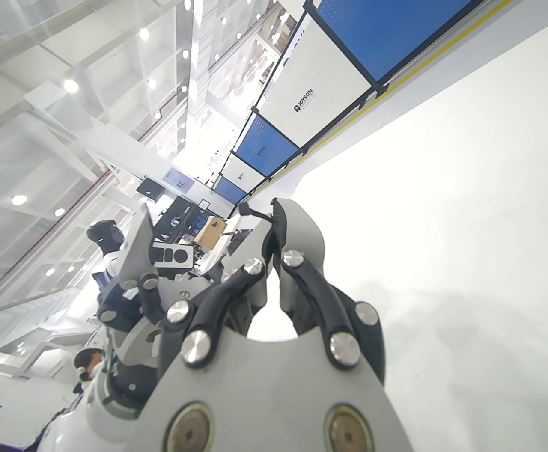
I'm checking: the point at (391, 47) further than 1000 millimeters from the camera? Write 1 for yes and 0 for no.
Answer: 1
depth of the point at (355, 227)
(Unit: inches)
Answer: About 13.3 inches.
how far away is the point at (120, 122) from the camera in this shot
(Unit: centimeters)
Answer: About 613.3 centimeters.
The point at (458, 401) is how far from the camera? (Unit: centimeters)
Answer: About 14.1 centimeters.
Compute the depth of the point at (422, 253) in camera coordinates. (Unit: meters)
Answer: About 0.223 meters.
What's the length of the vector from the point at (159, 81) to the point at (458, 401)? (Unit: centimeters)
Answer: About 875.6 centimeters.
